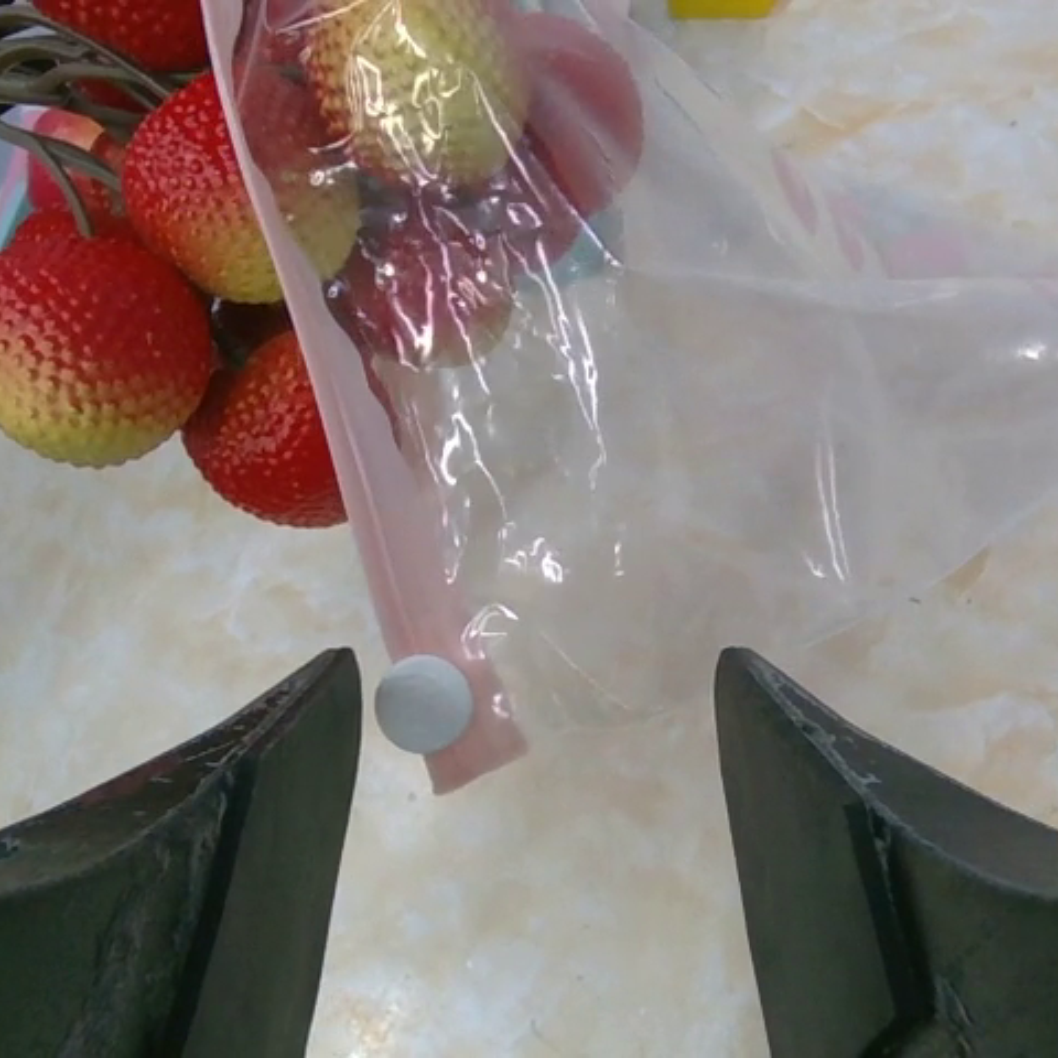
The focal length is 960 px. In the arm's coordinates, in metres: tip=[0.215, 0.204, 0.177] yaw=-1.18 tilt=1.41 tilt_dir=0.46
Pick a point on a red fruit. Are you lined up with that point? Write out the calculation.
Red fruit: pixel (254, 435)
Where the gripper would land, going straight down: (756, 869)
Gap right in the picture ≈ -0.045 m
Gap up in the picture ≈ 0.042 m
Picture right, in the arm's axes = (cos(yaw), sin(yaw)) = (cos(-1.18), sin(-1.18)) = (0.381, -0.925)
Picture up, in the arm's axes = (-sin(yaw), cos(yaw)) = (0.925, 0.381)
Move = gap right * picture right + gap up * picture up = -0.045 * (0.381, -0.925) + 0.042 * (0.925, 0.381) = (0.022, 0.058) m
Goal = tip + move = (0.215, 0.204) + (0.022, 0.058) = (0.237, 0.262) m
Length of the move = sqrt(0.022^2 + 0.058^2) = 0.062 m
Lined up (within 0.02 m)? 0.062 >= 0.02, so no
